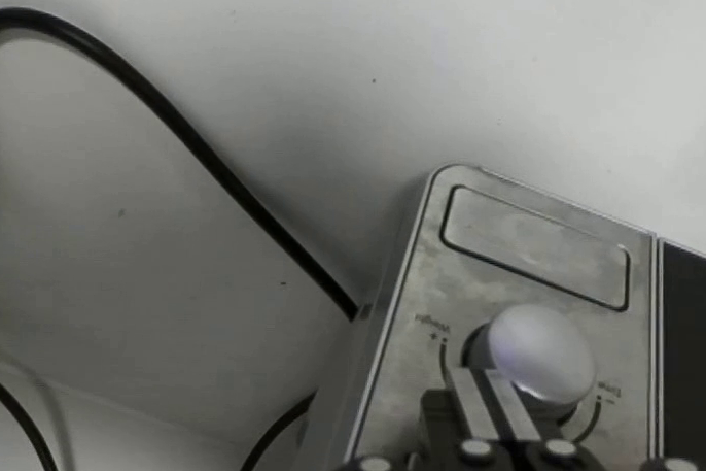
Q1. Scanning the photo from its right edge to its left, does the centre come before or after the round silver knob?
[a] after [b] before
A1. a

Q2. If you convert top-origin pixel y to y-up coordinates using y' = height - y, which has the smaller y', the rectangular button at pixel [539, 243] or the round silver knob?
[a] the rectangular button [b] the round silver knob
A2. b

